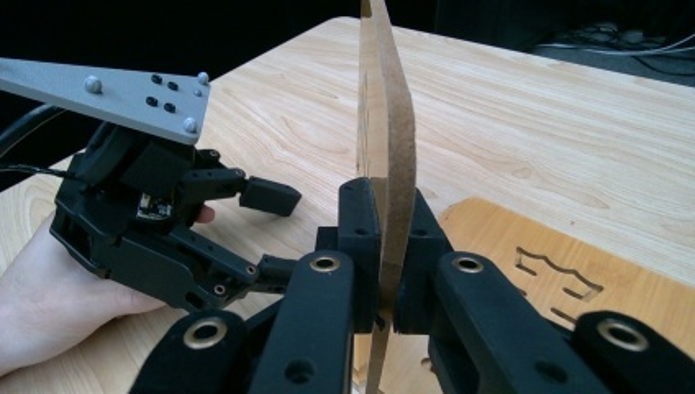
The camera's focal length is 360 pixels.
Depth of the spot at pixel [435, 82] minus depth of the flat wooden base board seen at [526, 238], in mm? Digits only. -> 157
Which one is closer up, the thin wooden panel seen at [389, 123] or the spot at pixel [682, 181]? -> thin wooden panel seen at [389, 123]
What is the depth value of the spot at pixel [640, 73], in mm? Digits only. -> 1373
